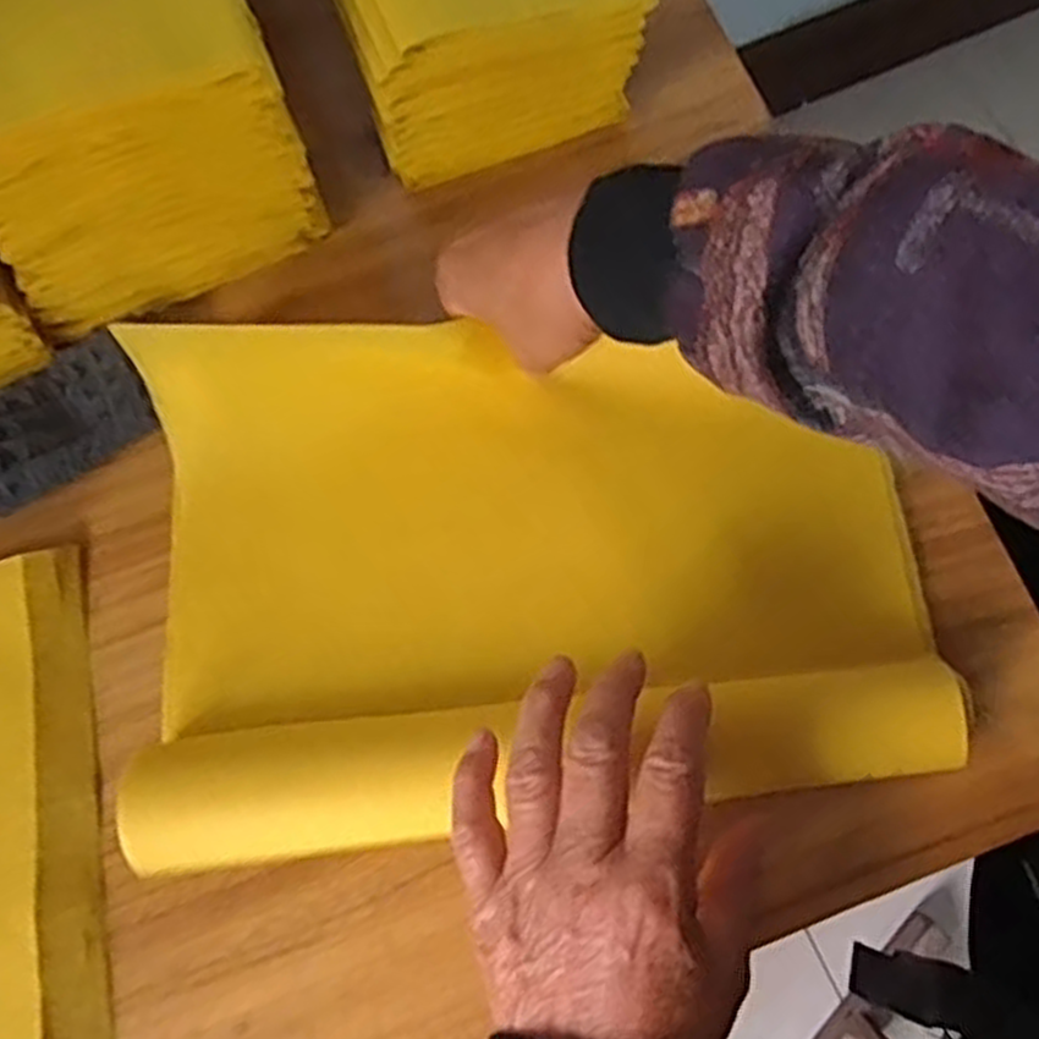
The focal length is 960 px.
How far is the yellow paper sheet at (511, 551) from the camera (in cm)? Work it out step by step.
Edge pixels: (123, 773), (969, 757)
Physical size ≈ 36.1 cm
Apparent size = sqrt((969 - 123)^2 + (773 - 757)^2) = 846 px
Depth = focal length * physical size / apparent size = 960 * 36.1 / 846 = 41.0 cm
